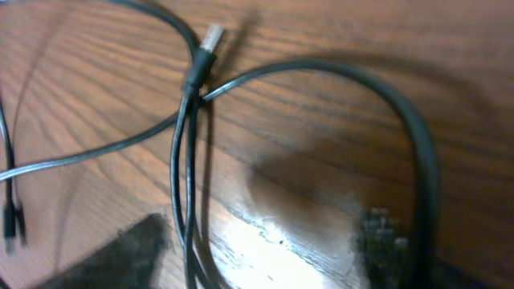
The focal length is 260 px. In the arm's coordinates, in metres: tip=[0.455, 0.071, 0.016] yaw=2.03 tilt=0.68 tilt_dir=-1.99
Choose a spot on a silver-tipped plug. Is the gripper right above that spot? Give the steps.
Silver-tipped plug: pixel (211, 41)
Where the gripper would land: (280, 224)
Offset right in the image: about -0.036 m
Offset up in the image: about 0.090 m
Image right, in the arm's axes = (cos(yaw), sin(yaw)) = (cos(2.03), sin(2.03)) = (-0.443, 0.896)
Image up, in the arm's axes = (-sin(yaw), cos(yaw)) = (-0.896, -0.443)
Move = offset right * image right + offset up * image up = -0.036 * (-0.443, 0.896) + 0.090 * (-0.896, -0.443) = (-0.065, -0.072) m
New position = tip + move = (0.455, 0.071) + (-0.065, -0.072) = (0.390, -0.001) m
Length of the move = sqrt((-0.065)^2 + (-0.072)^2) = 0.097 m
Lined up (within 0.02 m)? 0.097 >= 0.02, so no
